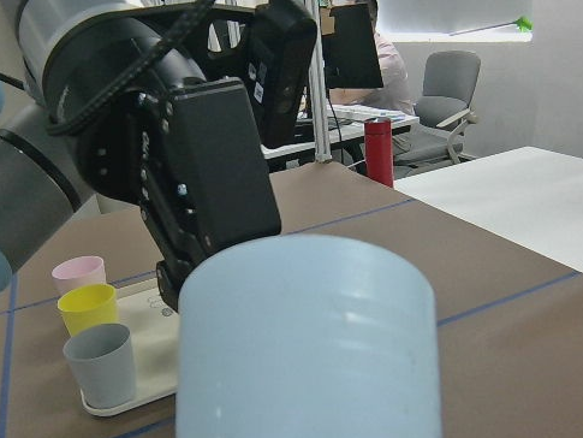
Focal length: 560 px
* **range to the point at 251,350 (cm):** 14.6
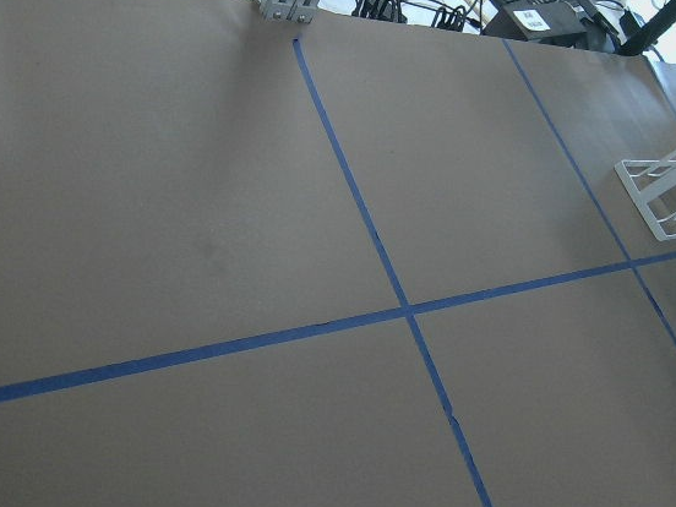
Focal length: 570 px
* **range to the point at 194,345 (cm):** 43.2
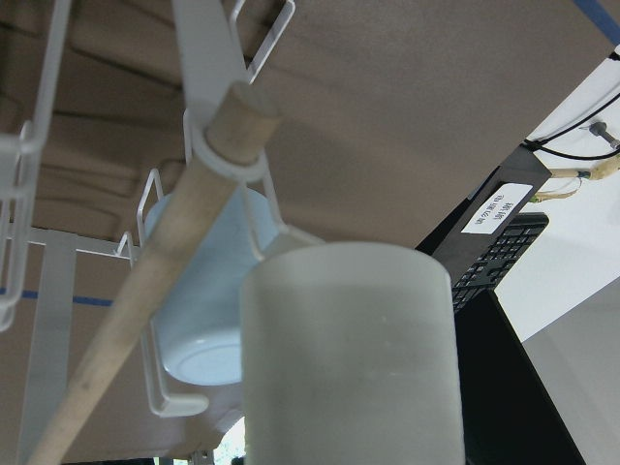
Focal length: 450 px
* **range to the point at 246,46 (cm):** 26.2
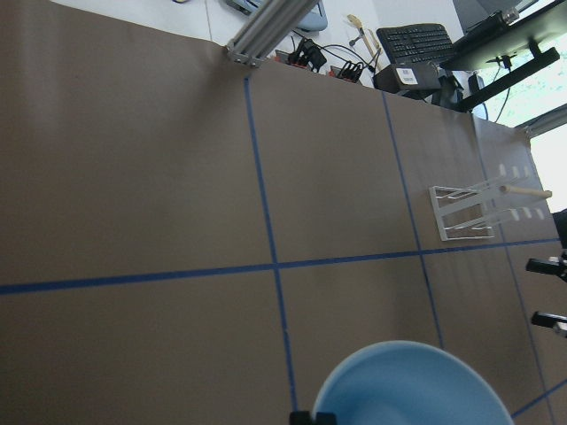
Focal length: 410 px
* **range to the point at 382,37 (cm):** 125.1
